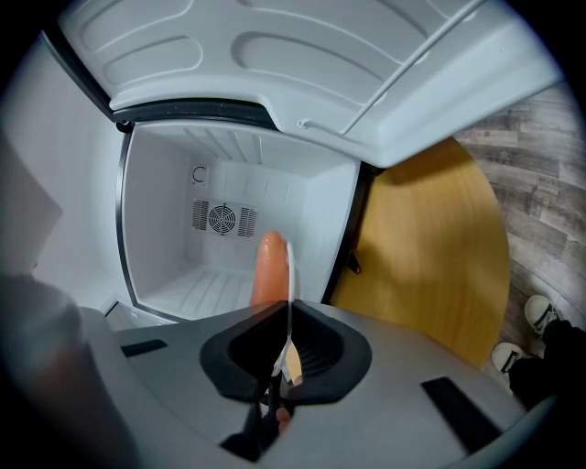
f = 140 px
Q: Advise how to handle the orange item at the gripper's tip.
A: Hold it gently but firmly, without squeezing hard.
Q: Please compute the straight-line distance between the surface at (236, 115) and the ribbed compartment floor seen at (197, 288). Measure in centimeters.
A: 39.2 cm
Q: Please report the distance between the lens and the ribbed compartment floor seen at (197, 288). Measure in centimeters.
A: 31.3 cm
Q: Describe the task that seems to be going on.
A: The gripper seems to be putting an item into a small open fridge or taking it out.
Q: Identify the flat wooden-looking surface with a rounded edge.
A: It looks like a round-edged wooden stool or tabletop.
